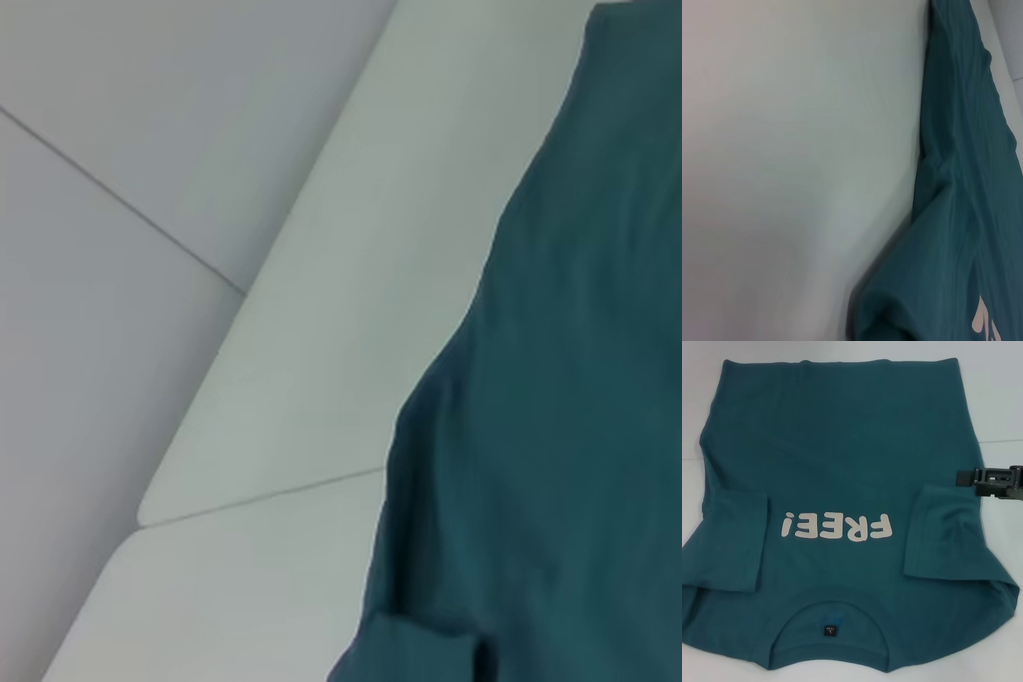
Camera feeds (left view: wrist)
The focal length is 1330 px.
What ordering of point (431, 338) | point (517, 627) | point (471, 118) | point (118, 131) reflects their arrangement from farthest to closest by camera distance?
point (118, 131), point (471, 118), point (431, 338), point (517, 627)

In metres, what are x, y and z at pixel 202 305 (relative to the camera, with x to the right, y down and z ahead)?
(-0.107, -0.027, 1.045)

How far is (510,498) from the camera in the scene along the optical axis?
57.4 centimetres

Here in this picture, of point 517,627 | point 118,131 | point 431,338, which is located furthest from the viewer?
point 118,131

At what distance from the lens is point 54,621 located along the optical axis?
37.26 inches

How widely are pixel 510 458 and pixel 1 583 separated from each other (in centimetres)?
46.8

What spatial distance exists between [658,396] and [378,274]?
349mm

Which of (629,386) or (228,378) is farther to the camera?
(228,378)

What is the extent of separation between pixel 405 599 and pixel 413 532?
39mm

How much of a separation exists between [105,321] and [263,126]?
220 mm

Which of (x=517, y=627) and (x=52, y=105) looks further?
(x=52, y=105)

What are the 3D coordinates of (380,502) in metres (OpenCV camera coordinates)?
(0.020, 0.081, 0.670)

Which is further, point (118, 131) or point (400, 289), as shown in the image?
point (118, 131)

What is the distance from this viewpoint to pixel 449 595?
1.858ft

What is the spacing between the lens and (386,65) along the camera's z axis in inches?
44.29

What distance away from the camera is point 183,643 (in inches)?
29.76

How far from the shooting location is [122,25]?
41.24 inches

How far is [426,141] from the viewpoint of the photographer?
93.9cm

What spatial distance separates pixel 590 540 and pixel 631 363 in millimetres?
87

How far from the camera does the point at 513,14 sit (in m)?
0.96

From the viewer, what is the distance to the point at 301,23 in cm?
113.8

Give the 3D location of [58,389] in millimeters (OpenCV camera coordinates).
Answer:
(-200, 34, 973)

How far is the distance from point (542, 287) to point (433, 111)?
33.4 cm
